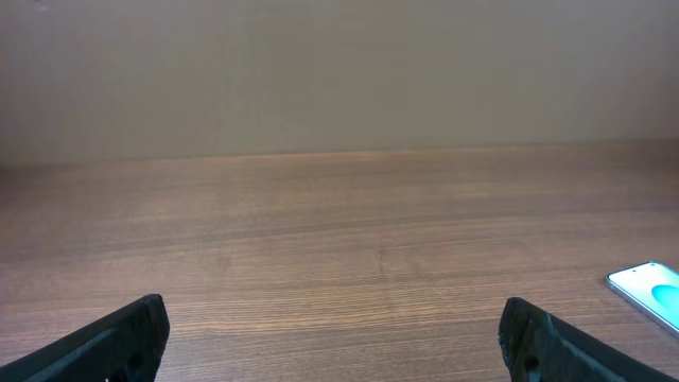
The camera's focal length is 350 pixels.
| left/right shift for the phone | Right by 12 in. |
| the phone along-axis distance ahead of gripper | 7 in. |
